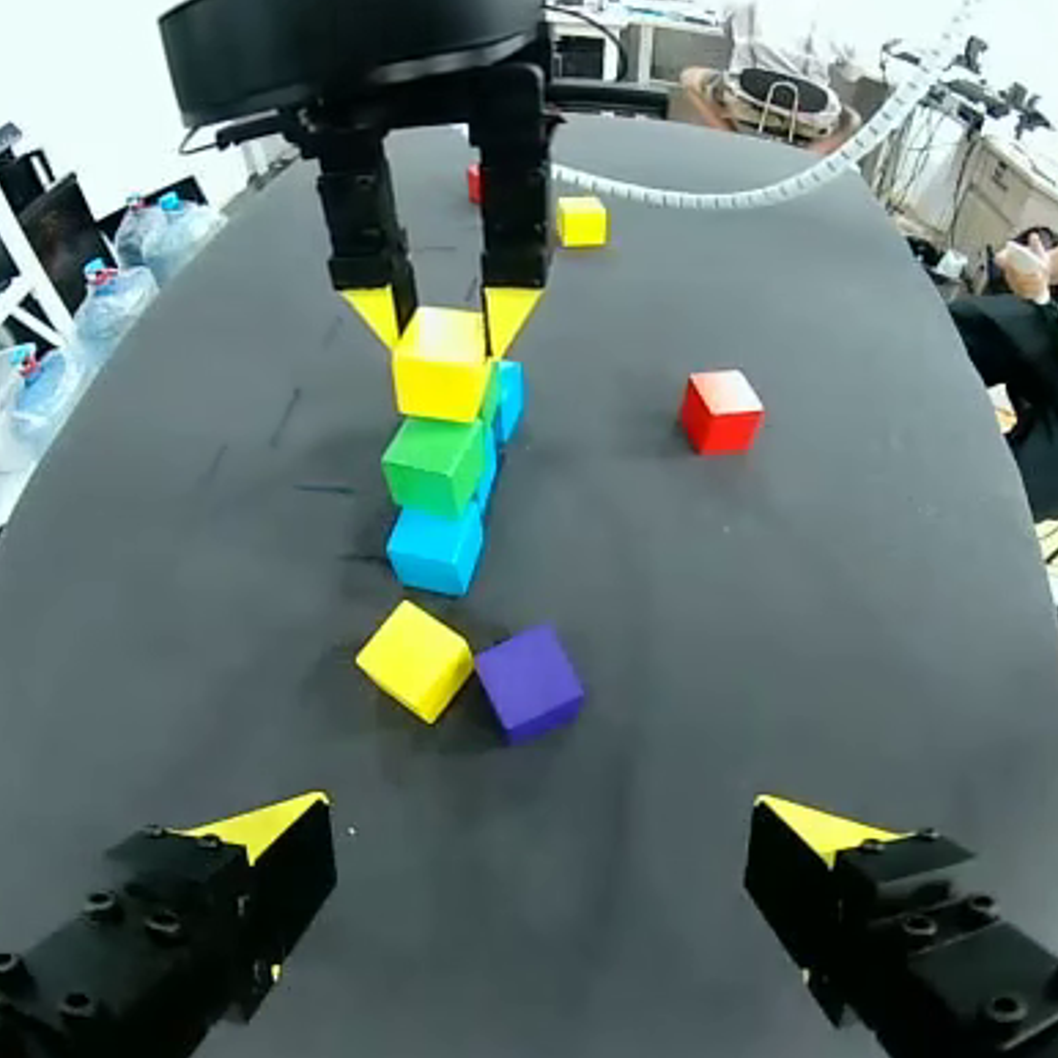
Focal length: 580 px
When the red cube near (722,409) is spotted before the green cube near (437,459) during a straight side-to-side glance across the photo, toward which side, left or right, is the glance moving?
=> left
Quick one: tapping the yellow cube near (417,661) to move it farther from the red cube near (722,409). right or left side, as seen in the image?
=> right
